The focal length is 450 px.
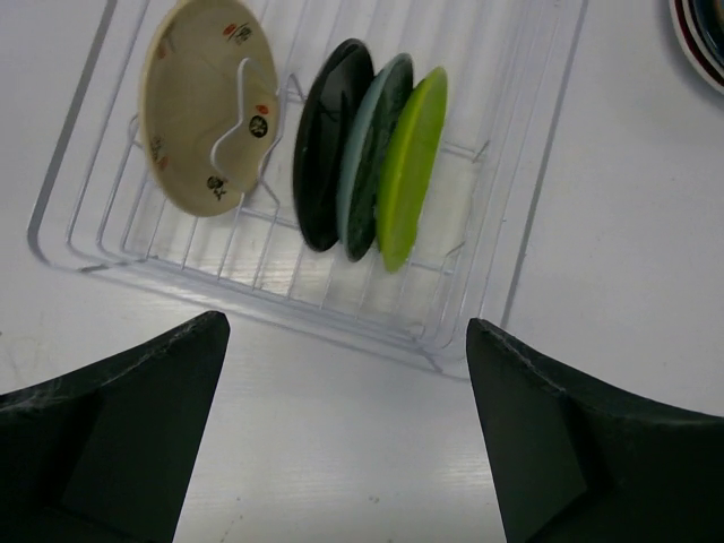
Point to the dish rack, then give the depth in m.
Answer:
[480, 226], 0.406 m

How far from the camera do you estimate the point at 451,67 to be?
1.344ft

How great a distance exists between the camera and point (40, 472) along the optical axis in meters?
0.065

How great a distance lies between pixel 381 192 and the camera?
0.279 metres

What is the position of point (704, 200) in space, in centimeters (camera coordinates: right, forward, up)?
(33.5, 42.9, 7.5)

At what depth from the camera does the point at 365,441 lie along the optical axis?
1.277 ft

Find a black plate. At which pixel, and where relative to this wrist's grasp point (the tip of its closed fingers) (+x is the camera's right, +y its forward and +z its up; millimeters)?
(328, 147), offset (-16, 126, 98)

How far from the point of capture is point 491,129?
1.349 ft

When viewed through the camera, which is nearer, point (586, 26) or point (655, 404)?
point (655, 404)

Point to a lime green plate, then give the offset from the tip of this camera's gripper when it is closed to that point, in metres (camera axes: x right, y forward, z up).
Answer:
(410, 164), offset (0.035, 0.127, 0.087)

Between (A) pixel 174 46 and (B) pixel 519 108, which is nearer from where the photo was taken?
(A) pixel 174 46

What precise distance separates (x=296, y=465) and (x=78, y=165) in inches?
12.60

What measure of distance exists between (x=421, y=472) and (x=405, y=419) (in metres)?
0.050

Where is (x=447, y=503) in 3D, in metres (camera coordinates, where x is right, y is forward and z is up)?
(0.075, 0.394, -0.203)

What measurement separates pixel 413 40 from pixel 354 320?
265mm

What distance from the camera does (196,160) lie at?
1.035ft

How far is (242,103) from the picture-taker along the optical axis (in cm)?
32.9

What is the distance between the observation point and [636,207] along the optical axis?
42.2 centimetres

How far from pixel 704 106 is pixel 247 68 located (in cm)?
44.0

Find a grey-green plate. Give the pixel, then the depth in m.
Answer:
[368,158], 0.267 m

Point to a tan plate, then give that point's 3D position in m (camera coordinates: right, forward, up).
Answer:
(209, 108), at (-0.111, 0.317, 0.122)

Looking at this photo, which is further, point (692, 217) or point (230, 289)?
point (692, 217)
